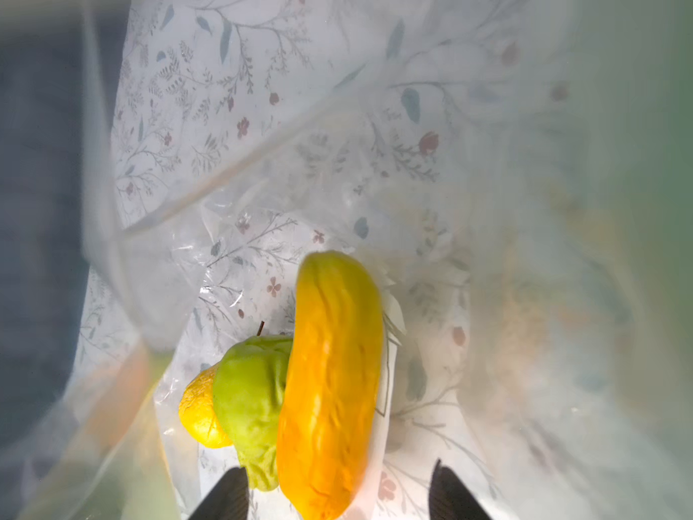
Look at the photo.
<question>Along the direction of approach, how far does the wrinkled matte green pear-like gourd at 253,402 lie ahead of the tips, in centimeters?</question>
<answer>7.4</answer>
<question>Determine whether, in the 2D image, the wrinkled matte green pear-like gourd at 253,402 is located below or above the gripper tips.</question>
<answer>above</answer>
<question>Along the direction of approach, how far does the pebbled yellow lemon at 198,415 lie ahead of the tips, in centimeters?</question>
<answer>10.5</answer>
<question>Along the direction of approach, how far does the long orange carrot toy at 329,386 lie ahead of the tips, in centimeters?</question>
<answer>4.5</answer>
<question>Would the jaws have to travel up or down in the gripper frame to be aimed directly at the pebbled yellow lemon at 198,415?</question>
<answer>down</answer>
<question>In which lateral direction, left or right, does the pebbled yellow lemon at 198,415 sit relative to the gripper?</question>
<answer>left</answer>
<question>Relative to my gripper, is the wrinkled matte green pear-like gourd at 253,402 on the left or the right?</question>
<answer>left</answer>
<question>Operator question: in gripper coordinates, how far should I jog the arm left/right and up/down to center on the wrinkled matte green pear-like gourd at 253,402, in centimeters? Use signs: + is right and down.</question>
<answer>-4.4, 4.2</answer>
